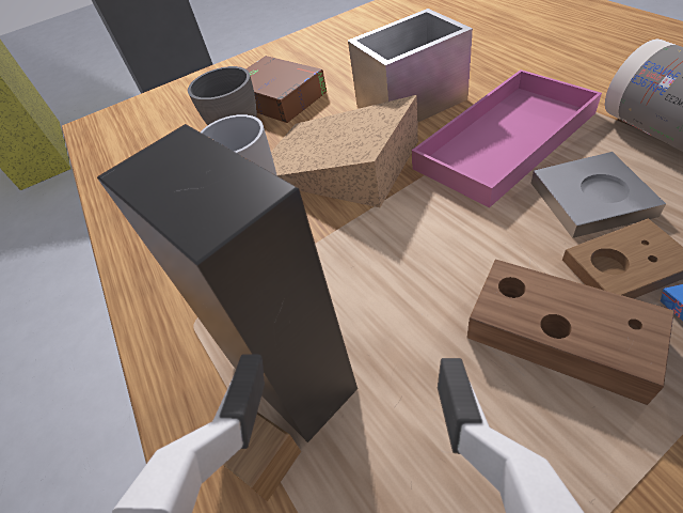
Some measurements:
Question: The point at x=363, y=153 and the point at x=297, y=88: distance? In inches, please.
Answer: ~6.9 in

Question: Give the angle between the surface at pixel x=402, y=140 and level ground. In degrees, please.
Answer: ~90 degrees

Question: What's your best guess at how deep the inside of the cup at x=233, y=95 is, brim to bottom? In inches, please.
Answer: ~2.3 in

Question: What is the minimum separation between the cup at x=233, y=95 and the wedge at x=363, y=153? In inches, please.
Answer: ~1.4 in

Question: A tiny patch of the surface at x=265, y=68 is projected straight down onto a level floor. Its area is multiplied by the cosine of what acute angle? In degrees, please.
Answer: ~0 degrees

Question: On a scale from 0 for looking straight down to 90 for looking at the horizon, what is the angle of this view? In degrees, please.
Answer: ~42 degrees

